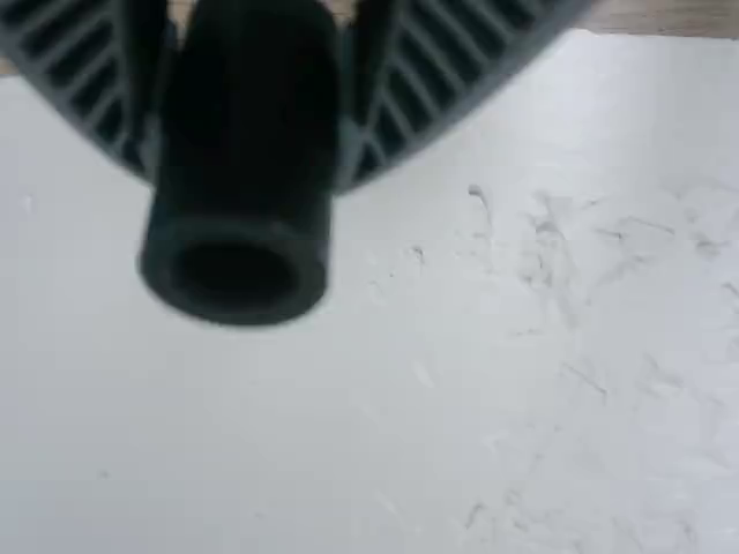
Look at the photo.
**Question:** The spot at pixel <200, 434> — depth? Give it in meters.
**Answer:** The camera is 0.27 m from the spot at pixel <200, 434>.

**Question:** Under 0.6 m from the camera, the spot at pixel <134, 349>? Write 1 for yes and 0 for no.
**Answer:** 1

**Question:** Compute the depth of the spot at pixel <107, 427> in camera coordinates. Give it in meters.
**Answer:** Around 0.27 m.

**Question:** From this vantage point, how far off is the spot at pixel <288, 517>? Give it in meters.
**Answer:** Its depth is about 0.27 m.

**Question:** How far does the camera sit from the spot at pixel <192, 391>? Give it in meters.
**Answer:** Approximately 0.27 m.

